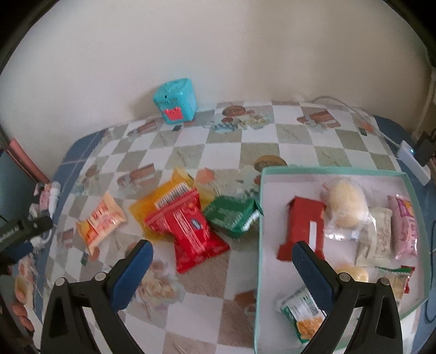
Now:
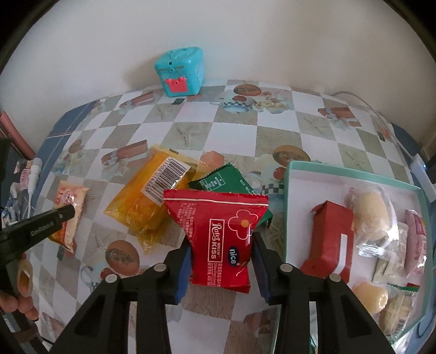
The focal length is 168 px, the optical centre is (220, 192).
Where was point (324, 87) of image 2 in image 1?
[302, 96]
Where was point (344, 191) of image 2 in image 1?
[317, 186]
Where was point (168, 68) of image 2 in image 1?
[164, 101]
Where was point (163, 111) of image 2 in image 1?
[165, 137]
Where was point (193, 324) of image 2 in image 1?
[194, 303]
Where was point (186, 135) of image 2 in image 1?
[184, 157]
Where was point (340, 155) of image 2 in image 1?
[316, 156]
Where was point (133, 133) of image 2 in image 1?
[142, 157]
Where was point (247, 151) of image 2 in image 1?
[232, 165]
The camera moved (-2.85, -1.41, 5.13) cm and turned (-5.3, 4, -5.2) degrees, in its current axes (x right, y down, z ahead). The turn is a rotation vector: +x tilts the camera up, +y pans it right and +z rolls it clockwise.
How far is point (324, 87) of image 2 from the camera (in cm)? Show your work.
In image 1: (302, 96)
Lens distortion: too large to triangulate
Depth ~ 26.4 cm
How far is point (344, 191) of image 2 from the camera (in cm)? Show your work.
In image 1: (317, 186)
Lens distortion: too large to triangulate
Depth ~ 16.8 cm
